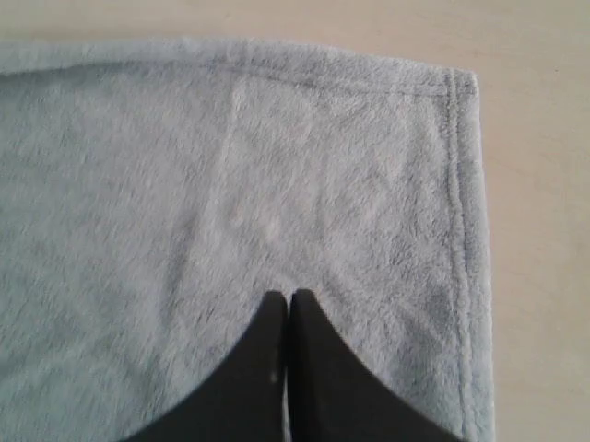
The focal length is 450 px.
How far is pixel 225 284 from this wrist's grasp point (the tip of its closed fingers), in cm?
12.5

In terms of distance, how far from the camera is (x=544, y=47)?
0.331 meters

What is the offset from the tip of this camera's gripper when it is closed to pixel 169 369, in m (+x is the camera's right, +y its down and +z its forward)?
(-0.060, 0.050, 0.101)

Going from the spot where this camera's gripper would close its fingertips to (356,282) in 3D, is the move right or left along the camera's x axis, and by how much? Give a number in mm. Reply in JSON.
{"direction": "right", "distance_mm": 35}

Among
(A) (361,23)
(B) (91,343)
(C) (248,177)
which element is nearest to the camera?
(B) (91,343)

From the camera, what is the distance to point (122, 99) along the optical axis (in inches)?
10.68

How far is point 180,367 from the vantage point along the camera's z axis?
0.730 ft

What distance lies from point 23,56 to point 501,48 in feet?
1.029

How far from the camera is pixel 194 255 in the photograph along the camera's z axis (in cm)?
24.3

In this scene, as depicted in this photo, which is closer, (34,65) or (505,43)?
(34,65)

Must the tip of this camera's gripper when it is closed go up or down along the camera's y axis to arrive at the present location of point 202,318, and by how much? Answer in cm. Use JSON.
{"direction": "down", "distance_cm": 2.8}

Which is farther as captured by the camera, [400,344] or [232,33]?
[232,33]

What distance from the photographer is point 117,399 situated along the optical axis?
0.215 metres

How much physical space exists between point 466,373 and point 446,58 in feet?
0.671

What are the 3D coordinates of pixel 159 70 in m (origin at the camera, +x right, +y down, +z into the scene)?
(-0.083, -0.081, 0.282)

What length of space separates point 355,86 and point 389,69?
0.029 meters

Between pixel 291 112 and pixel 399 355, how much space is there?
15.4 centimetres

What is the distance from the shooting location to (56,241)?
0.238 m

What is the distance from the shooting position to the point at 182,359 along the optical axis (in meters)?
0.224

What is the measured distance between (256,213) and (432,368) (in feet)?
0.406

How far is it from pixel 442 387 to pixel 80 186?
0.218 meters

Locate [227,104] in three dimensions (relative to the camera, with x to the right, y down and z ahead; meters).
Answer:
(-0.041, -0.059, 0.279)

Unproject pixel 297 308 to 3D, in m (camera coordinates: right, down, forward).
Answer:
(0.001, 0.024, 0.104)

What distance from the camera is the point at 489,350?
242 mm

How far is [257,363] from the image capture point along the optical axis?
0.265 feet

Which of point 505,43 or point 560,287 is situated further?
point 505,43

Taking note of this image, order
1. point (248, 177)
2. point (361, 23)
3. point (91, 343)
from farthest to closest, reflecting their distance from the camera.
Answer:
point (361, 23)
point (248, 177)
point (91, 343)
